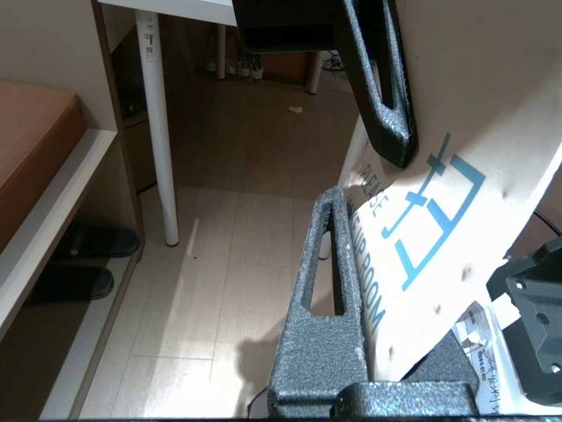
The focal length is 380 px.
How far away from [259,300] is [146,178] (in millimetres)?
556

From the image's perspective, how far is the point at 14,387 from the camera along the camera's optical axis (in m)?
0.798

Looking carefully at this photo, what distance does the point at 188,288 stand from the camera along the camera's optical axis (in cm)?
107.8

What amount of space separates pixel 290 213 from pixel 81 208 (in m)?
0.626

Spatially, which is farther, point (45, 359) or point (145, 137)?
point (145, 137)

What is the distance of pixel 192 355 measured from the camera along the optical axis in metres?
0.951

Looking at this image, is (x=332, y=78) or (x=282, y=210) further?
(x=332, y=78)

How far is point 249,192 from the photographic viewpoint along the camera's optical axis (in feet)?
4.510

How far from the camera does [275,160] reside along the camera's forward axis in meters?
1.517

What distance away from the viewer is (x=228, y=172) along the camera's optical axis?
1.426 metres

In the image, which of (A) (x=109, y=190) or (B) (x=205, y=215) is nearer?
(A) (x=109, y=190)

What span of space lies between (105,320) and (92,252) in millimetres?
185

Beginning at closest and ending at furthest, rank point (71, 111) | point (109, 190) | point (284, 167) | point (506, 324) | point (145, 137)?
point (506, 324), point (71, 111), point (109, 190), point (145, 137), point (284, 167)

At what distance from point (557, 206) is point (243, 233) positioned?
140.6cm

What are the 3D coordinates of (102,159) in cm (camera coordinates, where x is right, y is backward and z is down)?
(-35.4, -79.4, -10.3)

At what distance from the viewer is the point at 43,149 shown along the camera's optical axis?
68.5 centimetres

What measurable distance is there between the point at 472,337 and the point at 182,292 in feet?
2.969

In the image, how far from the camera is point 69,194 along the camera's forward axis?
709mm

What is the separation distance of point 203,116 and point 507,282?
1.528 metres

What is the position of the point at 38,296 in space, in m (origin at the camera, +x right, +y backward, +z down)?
(-0.551, -0.911, 0.195)

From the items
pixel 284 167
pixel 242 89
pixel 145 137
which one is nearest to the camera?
pixel 145 137

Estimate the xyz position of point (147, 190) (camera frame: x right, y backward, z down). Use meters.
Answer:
(-0.439, -1.305, -0.069)

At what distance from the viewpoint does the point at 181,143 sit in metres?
1.504
